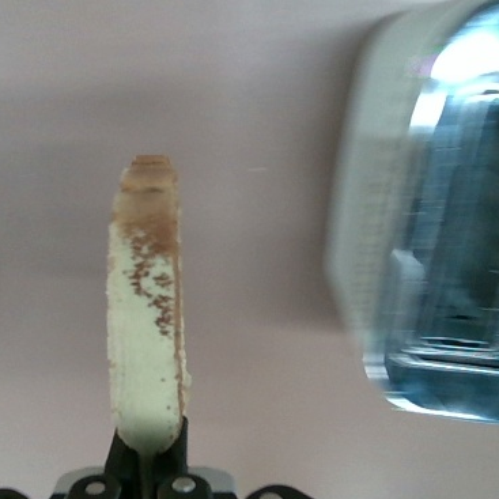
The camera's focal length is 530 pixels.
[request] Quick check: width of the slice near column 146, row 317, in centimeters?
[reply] 1.7 centimeters.
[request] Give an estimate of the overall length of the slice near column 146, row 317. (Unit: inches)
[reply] 3.4 inches.
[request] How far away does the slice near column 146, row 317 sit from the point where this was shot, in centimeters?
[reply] 12.4 centimeters.
